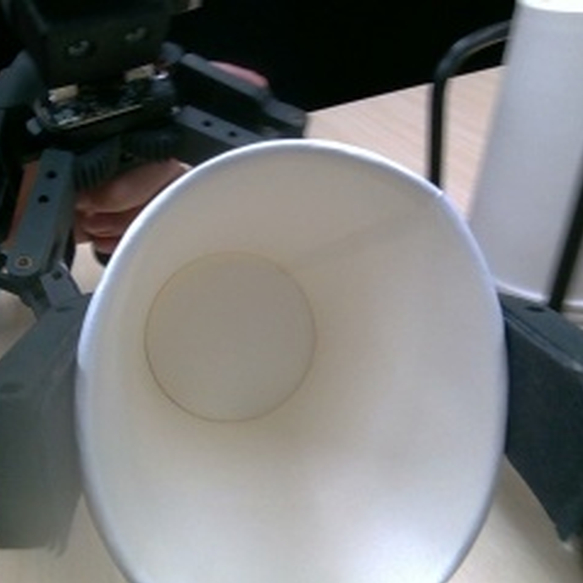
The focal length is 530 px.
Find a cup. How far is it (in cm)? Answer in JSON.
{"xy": [291, 367], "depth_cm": 13.9}
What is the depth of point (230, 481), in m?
0.11
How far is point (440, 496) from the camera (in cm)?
8.7
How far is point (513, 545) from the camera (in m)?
0.17
